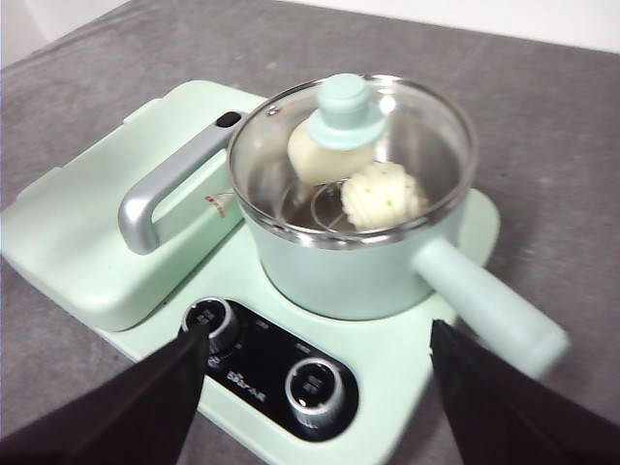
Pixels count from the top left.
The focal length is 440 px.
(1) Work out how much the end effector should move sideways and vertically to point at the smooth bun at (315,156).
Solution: left: 2 millimetres; up: 7 millimetres
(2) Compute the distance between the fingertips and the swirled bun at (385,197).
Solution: ~173 millimetres
